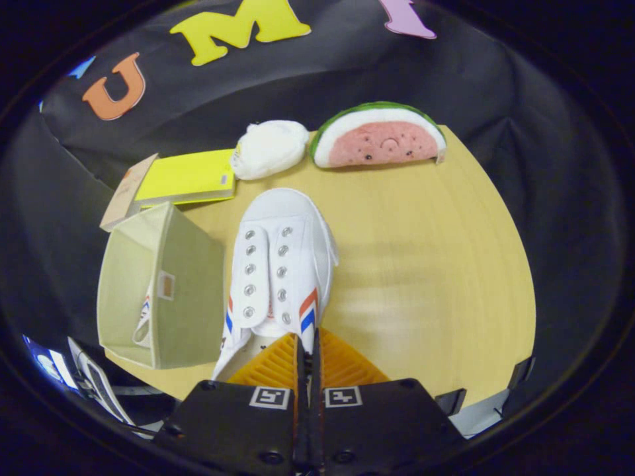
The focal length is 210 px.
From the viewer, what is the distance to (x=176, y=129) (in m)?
0.506

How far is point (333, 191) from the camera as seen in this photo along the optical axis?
1.383 feet

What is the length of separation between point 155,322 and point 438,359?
37.3 centimetres

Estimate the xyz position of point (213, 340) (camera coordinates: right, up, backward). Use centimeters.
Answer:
(-16.1, -18.3, -26.5)

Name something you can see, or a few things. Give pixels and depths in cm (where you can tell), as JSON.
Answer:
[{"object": "storage box", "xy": [177, 291], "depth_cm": 22.7}, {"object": "table", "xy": [436, 264], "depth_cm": 30.5}, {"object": "white shoe", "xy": [277, 264]}, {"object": "plush watermelon slice", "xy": [380, 137], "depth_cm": 34.1}, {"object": "yellow book", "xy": [188, 177], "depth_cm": 42.6}]

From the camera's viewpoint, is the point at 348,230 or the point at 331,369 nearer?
the point at 331,369

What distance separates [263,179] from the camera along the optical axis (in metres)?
0.473

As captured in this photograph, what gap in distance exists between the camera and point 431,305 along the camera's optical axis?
0.893 ft

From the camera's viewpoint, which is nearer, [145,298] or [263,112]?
[145,298]

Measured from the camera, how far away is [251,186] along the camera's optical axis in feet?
1.540

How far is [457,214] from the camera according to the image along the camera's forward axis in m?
0.341

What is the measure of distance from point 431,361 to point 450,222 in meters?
0.273

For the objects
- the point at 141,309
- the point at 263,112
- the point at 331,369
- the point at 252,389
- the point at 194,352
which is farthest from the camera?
the point at 263,112

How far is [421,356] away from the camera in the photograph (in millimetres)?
229

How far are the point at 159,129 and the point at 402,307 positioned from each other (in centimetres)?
88.4

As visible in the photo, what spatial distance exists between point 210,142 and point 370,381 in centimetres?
79.2

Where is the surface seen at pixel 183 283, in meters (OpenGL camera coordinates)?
(-0.184, -0.072, -0.245)

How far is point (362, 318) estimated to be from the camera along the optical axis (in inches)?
11.10
